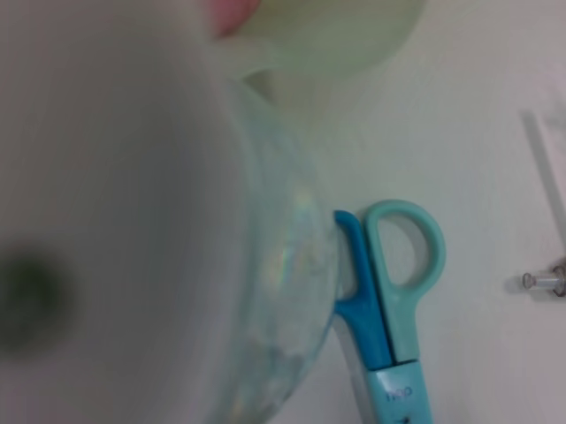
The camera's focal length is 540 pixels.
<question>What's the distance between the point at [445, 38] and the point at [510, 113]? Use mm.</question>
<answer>36 millimeters</answer>
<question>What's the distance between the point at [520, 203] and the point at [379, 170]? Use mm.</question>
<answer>52 millimeters</answer>
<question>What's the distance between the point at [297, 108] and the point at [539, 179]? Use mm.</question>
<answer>91 millimeters</answer>
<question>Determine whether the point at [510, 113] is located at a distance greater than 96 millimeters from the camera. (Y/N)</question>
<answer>Y</answer>
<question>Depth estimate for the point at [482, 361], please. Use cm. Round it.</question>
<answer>19 centimeters</answer>
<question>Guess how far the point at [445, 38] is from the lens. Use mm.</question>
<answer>200 millimeters</answer>
